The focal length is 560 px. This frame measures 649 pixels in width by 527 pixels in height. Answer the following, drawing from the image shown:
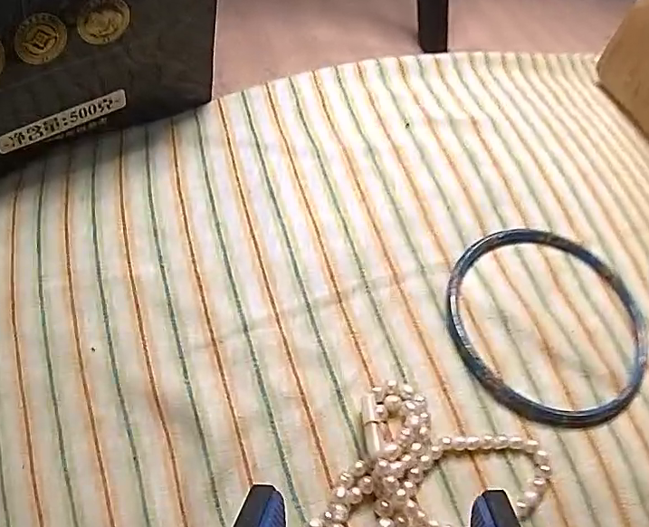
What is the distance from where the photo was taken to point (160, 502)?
11.8 cm

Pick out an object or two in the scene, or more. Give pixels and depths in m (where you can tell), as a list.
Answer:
- pearl necklace (405, 506)
- striped cloth (11, 425): 0.124 m

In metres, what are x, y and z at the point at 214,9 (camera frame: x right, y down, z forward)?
(-0.037, -0.084, 0.168)

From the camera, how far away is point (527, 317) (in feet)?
0.523

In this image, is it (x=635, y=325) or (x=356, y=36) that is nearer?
(x=635, y=325)

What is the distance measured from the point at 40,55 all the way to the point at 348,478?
0.489ft

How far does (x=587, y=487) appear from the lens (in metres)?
0.130

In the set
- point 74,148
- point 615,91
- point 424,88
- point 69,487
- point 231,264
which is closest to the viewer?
point 69,487

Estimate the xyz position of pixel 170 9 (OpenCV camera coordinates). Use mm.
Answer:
(-49, -81, 159)

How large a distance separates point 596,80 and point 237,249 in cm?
20.6

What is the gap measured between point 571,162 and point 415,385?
122 millimetres

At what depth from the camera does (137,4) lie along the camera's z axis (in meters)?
0.151

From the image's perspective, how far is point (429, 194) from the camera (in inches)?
7.26

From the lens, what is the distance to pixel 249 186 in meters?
0.175

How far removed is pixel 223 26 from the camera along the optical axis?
9.43 inches

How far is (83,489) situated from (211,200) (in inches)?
3.66

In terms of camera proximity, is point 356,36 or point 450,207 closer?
point 450,207

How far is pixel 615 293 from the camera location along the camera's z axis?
0.172 metres
